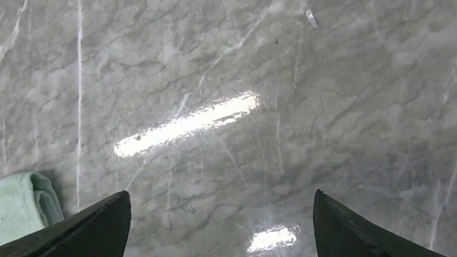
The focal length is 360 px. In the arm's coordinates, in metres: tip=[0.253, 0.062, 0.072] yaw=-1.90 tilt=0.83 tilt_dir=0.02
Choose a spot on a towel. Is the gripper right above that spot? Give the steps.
Towel: at (12, 208)
Going straight down, the gripper lands at: (263, 177)
Error right in the image: about -0.183 m
Error up in the image: about -0.031 m
Image right, in the arm's axes = (cos(yaw), sin(yaw)) = (cos(-1.90), sin(-1.90)) = (-0.323, -0.946)
Image up, in the arm's axes = (-sin(yaw), cos(yaw)) = (0.946, -0.323)
Move = error right * image right + error up * image up = -0.183 * (-0.323, -0.946) + (-0.031) * (0.946, -0.323) = (0.030, 0.183) m
Goal = tip + move = (0.253, 0.062) + (0.030, 0.183) = (0.283, 0.245) m
Length of the move = sqrt(0.030^2 + 0.183^2) = 0.185 m
Lined up (within 0.02 m)? 0.185 >= 0.02, so no
